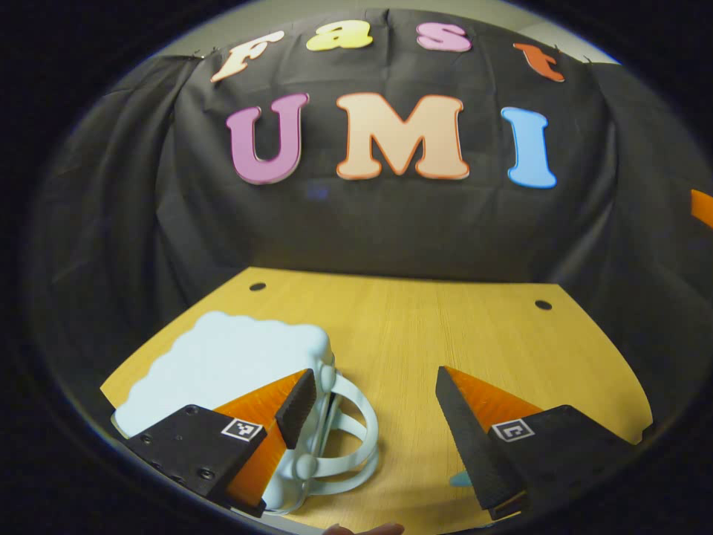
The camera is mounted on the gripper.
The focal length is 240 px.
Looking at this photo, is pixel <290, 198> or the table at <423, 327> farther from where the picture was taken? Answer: Pixel <290, 198>.
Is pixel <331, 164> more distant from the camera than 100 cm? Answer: No.
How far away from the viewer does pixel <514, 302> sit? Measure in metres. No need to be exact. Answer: 0.50 m.
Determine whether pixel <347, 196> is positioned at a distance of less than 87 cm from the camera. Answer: Yes.
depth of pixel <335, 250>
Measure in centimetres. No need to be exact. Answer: 68 cm.
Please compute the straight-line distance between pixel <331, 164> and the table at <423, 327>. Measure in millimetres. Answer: 490 mm.
